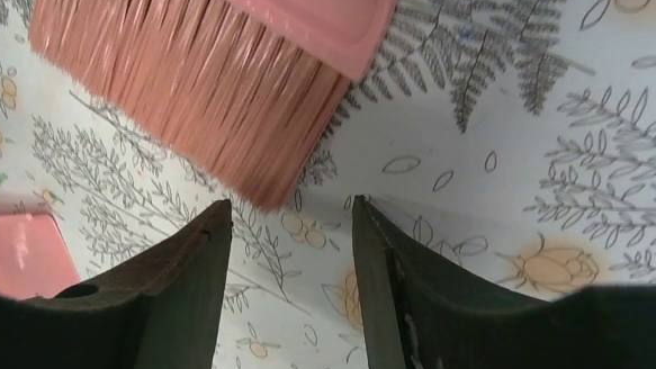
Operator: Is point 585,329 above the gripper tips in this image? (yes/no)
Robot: No.
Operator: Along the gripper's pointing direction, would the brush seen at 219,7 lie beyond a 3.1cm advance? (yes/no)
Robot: Yes.
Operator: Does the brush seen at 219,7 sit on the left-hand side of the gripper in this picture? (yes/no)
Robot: Yes.
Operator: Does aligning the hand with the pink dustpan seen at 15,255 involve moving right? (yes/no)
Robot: No.
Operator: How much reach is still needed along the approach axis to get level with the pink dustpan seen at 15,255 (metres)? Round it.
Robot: Roughly 0.04m.
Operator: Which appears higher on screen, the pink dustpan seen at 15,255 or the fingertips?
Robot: The fingertips.
